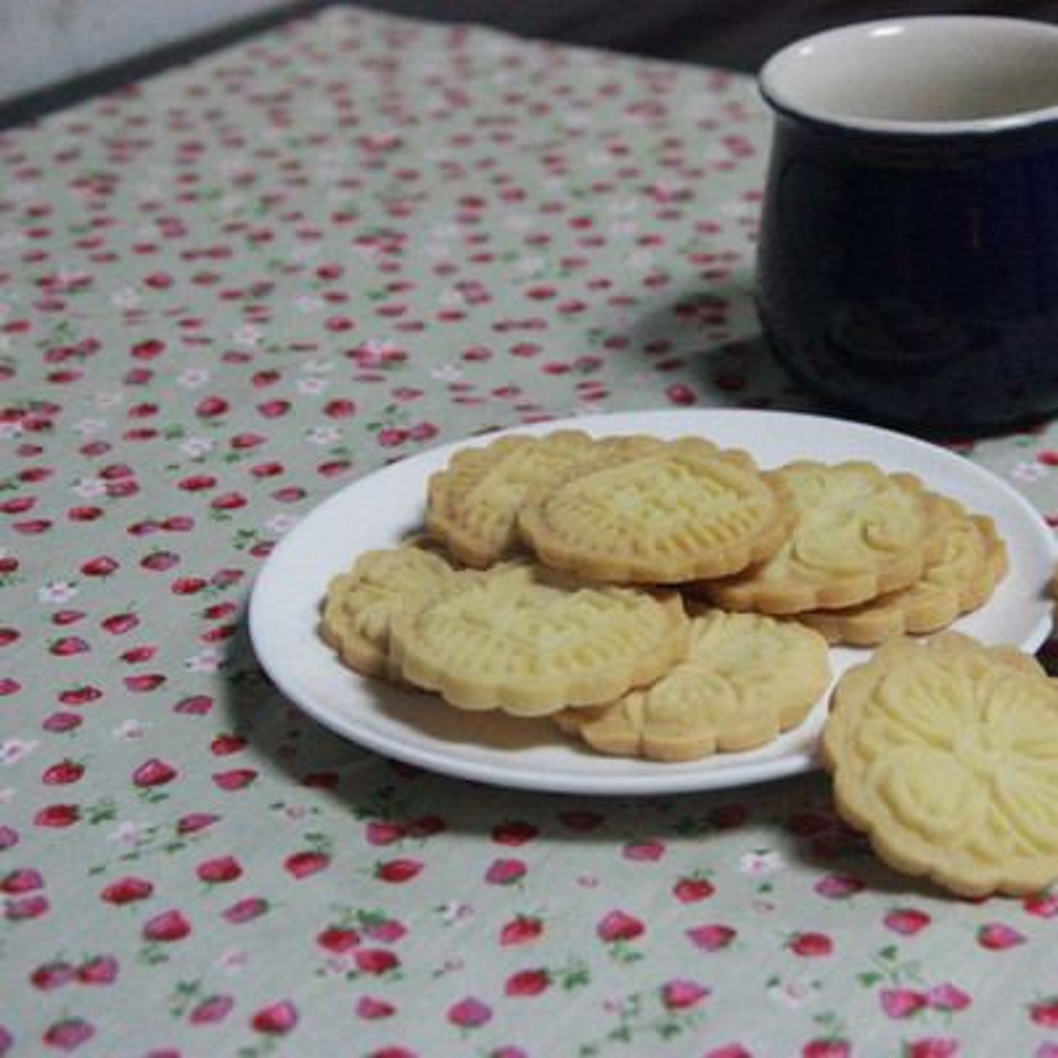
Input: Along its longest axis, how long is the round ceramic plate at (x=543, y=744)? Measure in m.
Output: ~0.160 metres
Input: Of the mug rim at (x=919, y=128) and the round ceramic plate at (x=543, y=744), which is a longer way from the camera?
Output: The mug rim
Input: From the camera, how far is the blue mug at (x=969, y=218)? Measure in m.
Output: ~0.632 metres
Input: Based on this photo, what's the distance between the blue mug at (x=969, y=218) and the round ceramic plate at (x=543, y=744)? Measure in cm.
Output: ~17.1 centimetres
